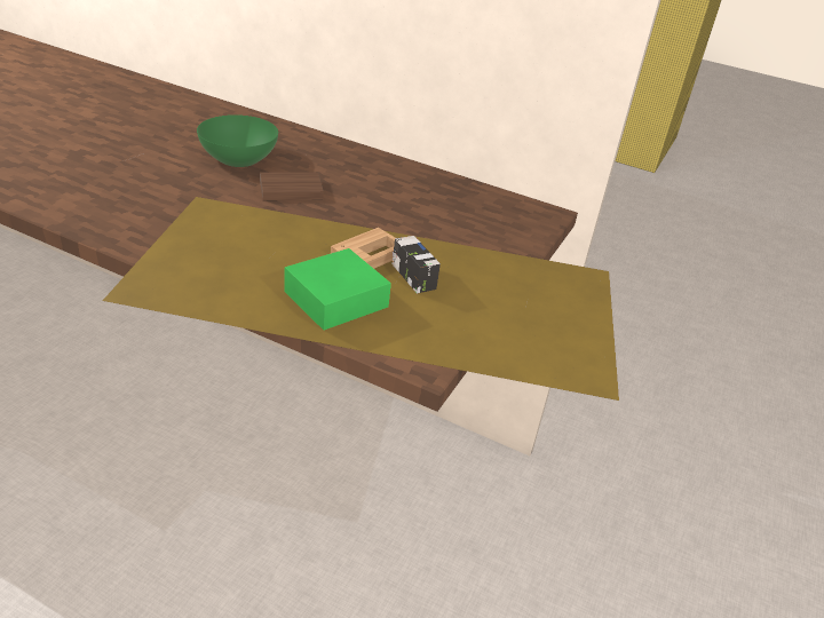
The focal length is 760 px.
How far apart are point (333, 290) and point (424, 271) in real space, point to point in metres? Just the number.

0.140

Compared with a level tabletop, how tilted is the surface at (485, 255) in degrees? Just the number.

0

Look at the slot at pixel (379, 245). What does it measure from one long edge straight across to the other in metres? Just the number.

0.028

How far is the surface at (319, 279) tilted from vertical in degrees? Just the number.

90

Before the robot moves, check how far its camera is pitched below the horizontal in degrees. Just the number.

35

